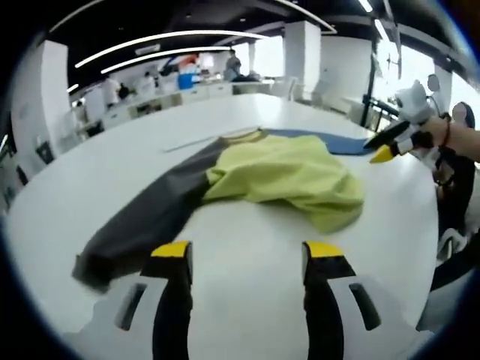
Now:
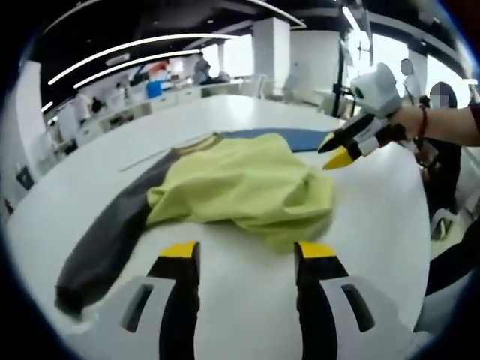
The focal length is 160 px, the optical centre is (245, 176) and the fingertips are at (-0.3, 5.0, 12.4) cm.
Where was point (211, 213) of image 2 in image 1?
[271, 193]
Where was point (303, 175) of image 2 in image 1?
[344, 171]
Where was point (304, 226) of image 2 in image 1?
[344, 211]
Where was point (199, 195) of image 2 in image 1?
[259, 177]
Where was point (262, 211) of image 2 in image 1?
[318, 192]
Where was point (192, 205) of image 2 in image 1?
[252, 186]
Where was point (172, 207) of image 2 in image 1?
[231, 186]
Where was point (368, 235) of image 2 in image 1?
[388, 230]
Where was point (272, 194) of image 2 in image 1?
[325, 181]
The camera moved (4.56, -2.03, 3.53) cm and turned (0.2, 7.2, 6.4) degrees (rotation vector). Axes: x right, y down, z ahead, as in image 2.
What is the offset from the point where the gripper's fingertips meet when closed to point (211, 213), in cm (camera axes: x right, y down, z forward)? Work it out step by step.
Match in image 1: (271, 193)
Lens distortion: small
Corrected for the turn = (271, 193) rotated by (-0.2, -7.2, -6.4) degrees = (252, 191)
Disparity in x = 252 - 211 = 41 px
Pixels from centre = 252 - 245 = 7 px
Depth = (focal length * move right - pixels from centre * move ahead) / disparity = (160 * 4.56 - 7 * 3.53) / 41 = (729.6 - 24.71) / 41 = 704.89 / 41 = 17.2 cm
Right of the camera ≈ -3.8 cm
Down from the camera ≈ 4.1 cm
From the fingertips = (right, down, depth) - fingertips = (-3.8, 4.1, 17.2) - (-0.3, 5.0, 12.4) = (-3.5, -0.9, 4.8) cm
Between the fingers? no
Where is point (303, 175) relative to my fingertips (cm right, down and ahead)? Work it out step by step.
Match in image 1: (344, 171)
Lens distortion: too large to triangulate
Depth by eye ≈ 18.3 cm
Right of the camera ≈ 6.9 cm
Down from the camera ≈ -0.2 cm
From the fingertips = (right, down, depth) - fingertips = (6.9, -0.2, 18.3) - (-0.3, 5.0, 12.4) = (7.2, -5.2, 5.9) cm
Between the fingers? no
